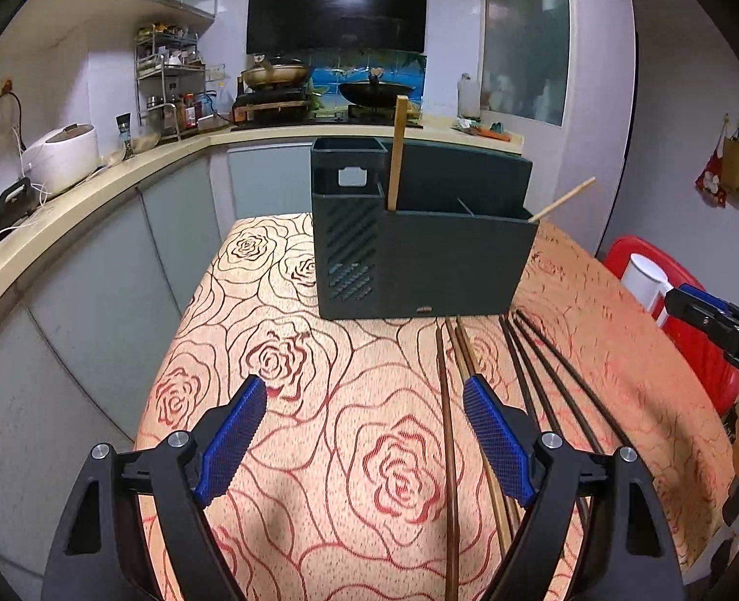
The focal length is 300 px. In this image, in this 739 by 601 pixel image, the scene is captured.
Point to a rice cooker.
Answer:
[64, 157]

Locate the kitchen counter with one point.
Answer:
(96, 183)

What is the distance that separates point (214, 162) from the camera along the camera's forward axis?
0.944 m

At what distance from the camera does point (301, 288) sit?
335mm

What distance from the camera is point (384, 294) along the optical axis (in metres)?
0.282

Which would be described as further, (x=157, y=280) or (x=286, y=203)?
(x=286, y=203)

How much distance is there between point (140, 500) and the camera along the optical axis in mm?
129

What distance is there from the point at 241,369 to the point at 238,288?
126 mm

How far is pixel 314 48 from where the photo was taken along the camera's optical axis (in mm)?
1066

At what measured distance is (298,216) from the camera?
0.496 meters

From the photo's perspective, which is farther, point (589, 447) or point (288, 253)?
point (288, 253)

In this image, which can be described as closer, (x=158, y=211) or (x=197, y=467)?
(x=197, y=467)

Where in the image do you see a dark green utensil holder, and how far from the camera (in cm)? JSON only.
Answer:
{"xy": [427, 252], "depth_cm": 25.5}

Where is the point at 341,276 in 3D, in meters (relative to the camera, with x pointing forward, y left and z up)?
(0.267, 0.025, 0.021)

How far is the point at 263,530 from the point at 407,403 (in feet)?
0.468

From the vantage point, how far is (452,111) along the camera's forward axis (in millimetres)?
1346

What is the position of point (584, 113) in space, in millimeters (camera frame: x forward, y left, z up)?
(626, -687, 592)

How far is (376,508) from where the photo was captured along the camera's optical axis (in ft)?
0.514

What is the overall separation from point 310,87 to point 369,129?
0.647 meters

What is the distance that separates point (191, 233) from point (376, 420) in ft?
3.124
